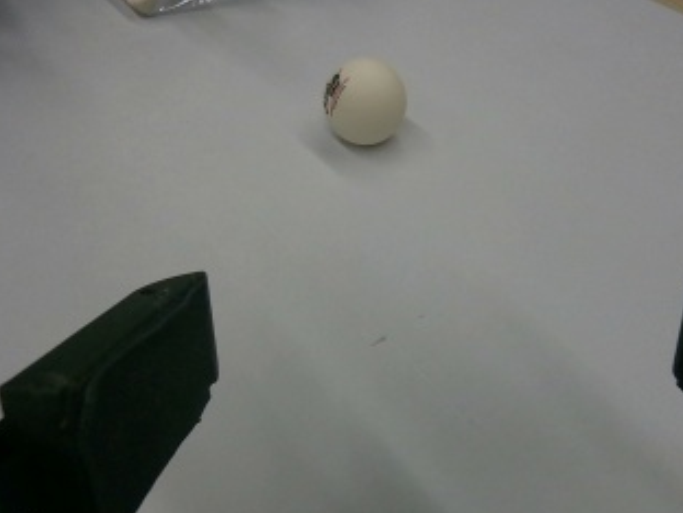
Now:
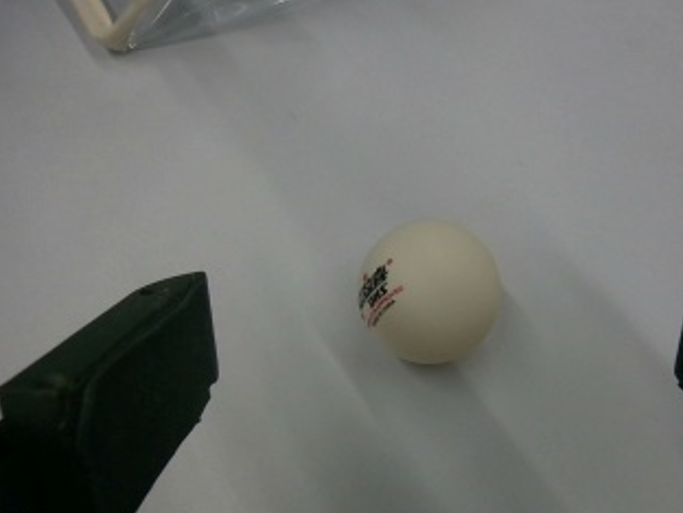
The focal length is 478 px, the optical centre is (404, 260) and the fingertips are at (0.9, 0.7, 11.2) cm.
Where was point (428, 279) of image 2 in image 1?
[365, 83]
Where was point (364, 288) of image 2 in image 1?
[327, 88]
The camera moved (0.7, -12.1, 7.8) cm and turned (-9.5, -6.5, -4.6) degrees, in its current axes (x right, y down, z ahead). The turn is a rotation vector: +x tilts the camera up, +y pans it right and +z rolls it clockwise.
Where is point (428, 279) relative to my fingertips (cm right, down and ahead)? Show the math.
In image 1: (365, 83)
Lens distortion: small
Without the rotation = (365, 83) rotated by (9.5, 6.5, 4.6) degrees = (437, -14)
Parallax in y = -14 - 279 = -293 px
Pixels from centre = -14 - 260 = -274 px
Depth = (focal length * move down - pixels from centre * move ahead) / parallax = (478 * (-12.1) - (-274) * 7.8) / (-293) = (-5783.8 - (-2137.2)) / (-293) = -3646.6 / (-293) = 12.4 cm
Right of the camera = (x - centre x) * depth / focal length = (428 - 404) * 12.4 / 478 = 0.6 cm
Down from the camera = (y - centre y) * depth / focal length = (279 - 260) * 12.4 / 478 = 0.5 cm
Offset = (right, down, depth) - fingertips = (0.6, 0.5, 12.4) - (0.9, 0.7, 11.2) = (-0.3, -0.2, 1.2) cm
Between the fingers? maybe
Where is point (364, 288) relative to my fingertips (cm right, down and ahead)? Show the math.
In image 1: (327, 88)
Lens distortion: small
Without the rotation = (327, 88) rotated by (9.5, 6.5, 4.6) degrees = (396, -10)
Parallax in y = -10 - 288 = -298 px
Pixels from centre = -10 - 260 = -270 px
Depth = (focal length * move down - pixels from centre * move ahead) / parallax = (478 * (-12.1) - (-270) * 7.8) / (-298) = (-5783.8 - (-2106)) / (-298) = -3677.8 / (-298) = 12.3 cm
Right of the camera = (x - centre x) * depth / focal length = (364 - 404) * 12.3 / 478 = -1.0 cm
Down from the camera = (y - centre y) * depth / focal length = (288 - 260) * 12.3 / 478 = 0.7 cm
Offset = (right, down, depth) - fingertips = (-1.0, 0.7, 12.3) - (0.9, 0.7, 11.2) = (-1.9, 0.0, 1.1) cm
Between the fingers? maybe
